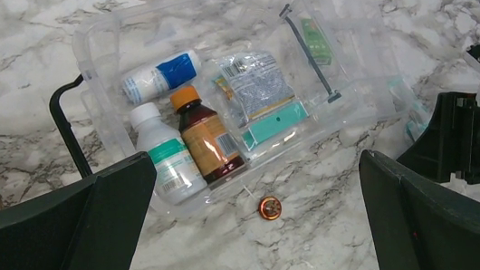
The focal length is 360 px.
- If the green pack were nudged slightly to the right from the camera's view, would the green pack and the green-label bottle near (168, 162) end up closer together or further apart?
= further apart
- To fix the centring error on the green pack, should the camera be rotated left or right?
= right
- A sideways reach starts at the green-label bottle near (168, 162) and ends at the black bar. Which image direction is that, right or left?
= right
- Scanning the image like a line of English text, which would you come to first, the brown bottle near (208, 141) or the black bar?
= the brown bottle
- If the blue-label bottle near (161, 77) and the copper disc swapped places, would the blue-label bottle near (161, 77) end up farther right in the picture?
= yes
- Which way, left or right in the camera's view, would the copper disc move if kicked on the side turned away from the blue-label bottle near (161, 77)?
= left
